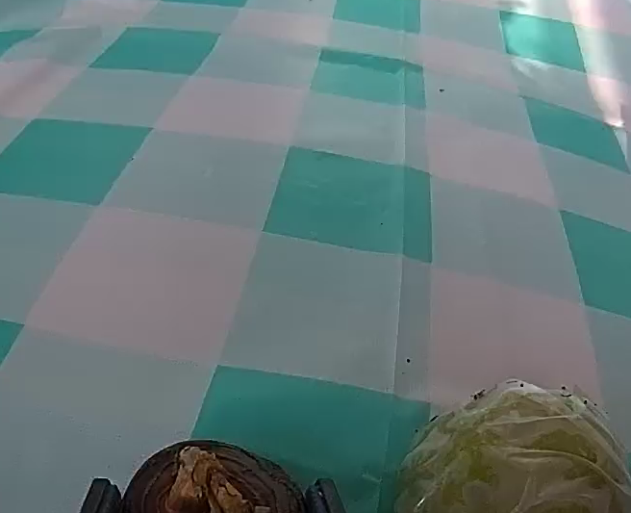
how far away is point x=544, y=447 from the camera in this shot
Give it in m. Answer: roughly 0.11 meters
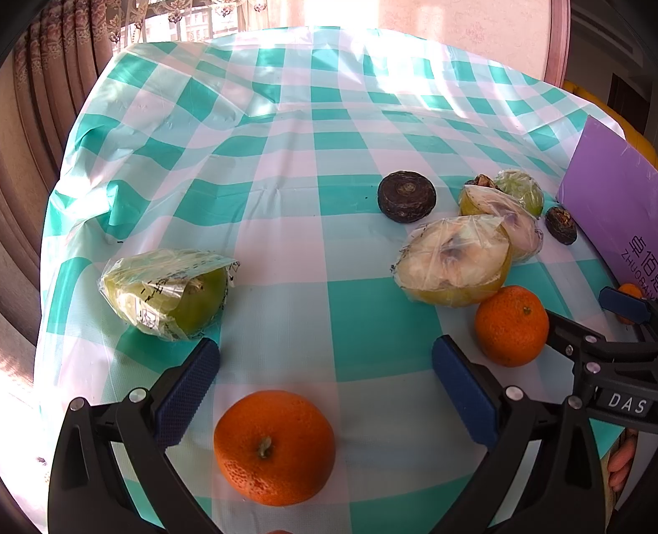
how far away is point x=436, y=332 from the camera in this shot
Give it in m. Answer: roughly 0.12 meters
